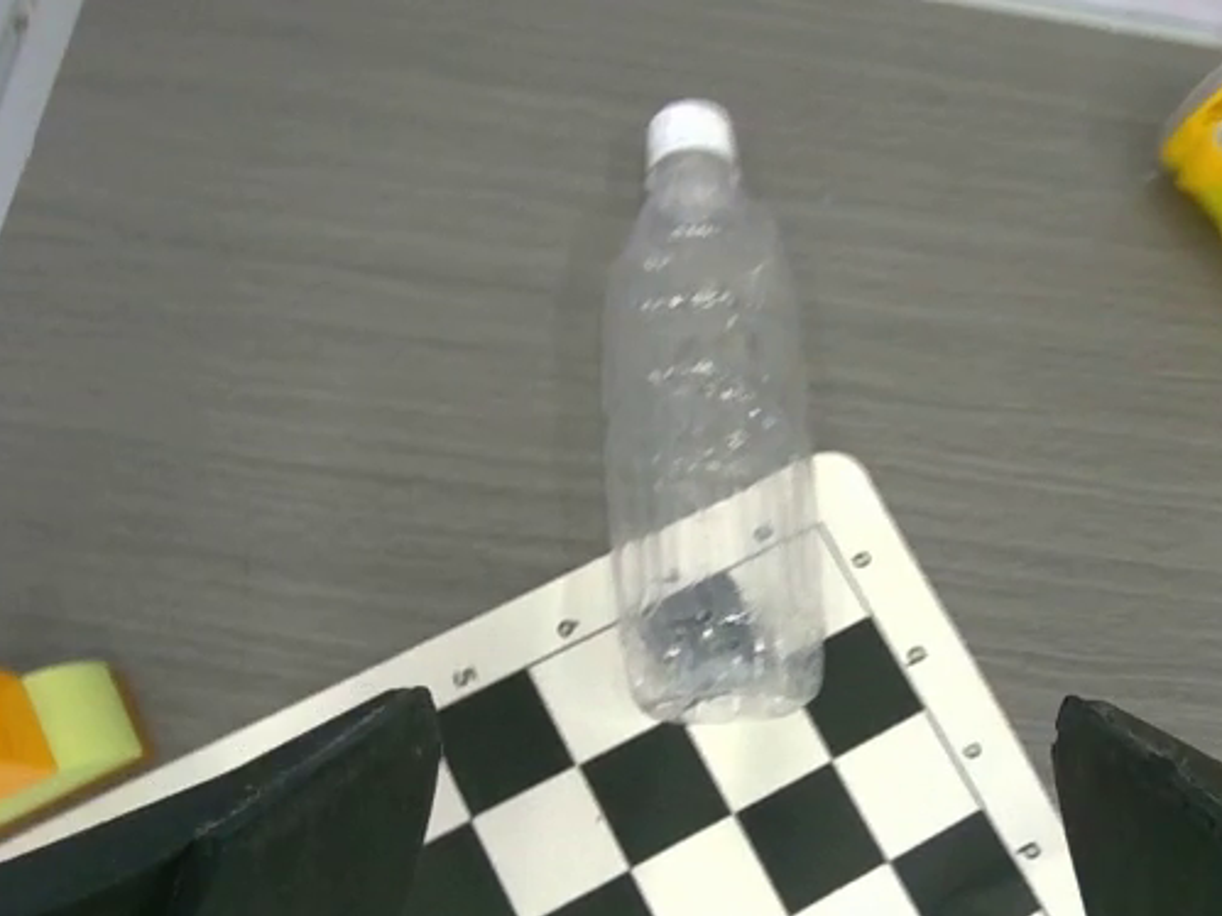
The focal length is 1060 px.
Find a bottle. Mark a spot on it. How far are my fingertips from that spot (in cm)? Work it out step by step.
Where the fingertips would meet: pixel (738, 721), depth ≈ 14.9 cm
Bottle: pixel (706, 442), depth ≈ 32.5 cm
Ahead = object depth - fingertip depth = 32.5 - 14.9 = 17.6 cm
Right of the fingertips ≈ -1.4 cm
Down from the fingertips ≈ -6.4 cm
Straight-line distance = √(ahead² + right² + down²) = √(17.6² + (-1.4)² + (-6.4)²) = 18.8 cm
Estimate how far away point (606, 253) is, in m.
0.39
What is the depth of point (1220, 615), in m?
0.38
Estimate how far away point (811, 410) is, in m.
0.39
